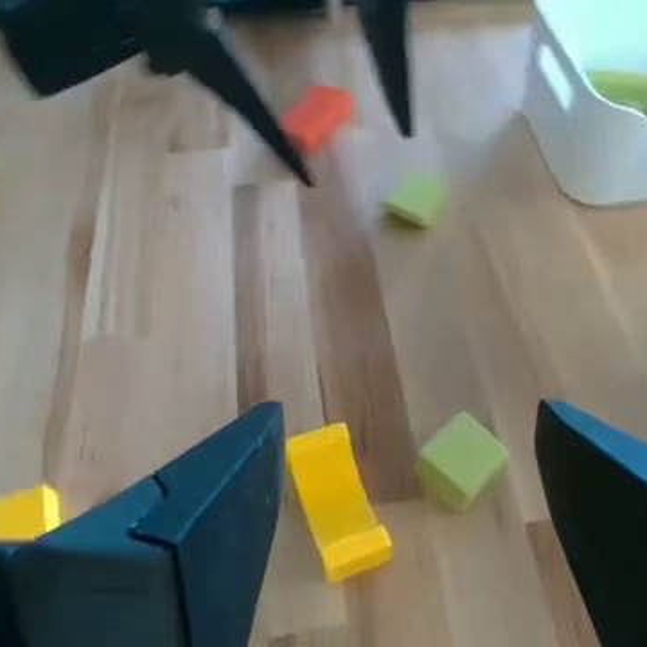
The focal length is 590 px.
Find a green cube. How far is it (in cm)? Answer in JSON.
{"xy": [460, 464], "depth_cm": 26.5}
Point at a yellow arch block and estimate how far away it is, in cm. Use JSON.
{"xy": [353, 538], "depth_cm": 25.9}
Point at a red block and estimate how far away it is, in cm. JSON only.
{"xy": [320, 114], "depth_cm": 42.9}
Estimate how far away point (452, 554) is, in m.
0.271
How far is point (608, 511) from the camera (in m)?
0.080
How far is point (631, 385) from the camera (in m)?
0.322
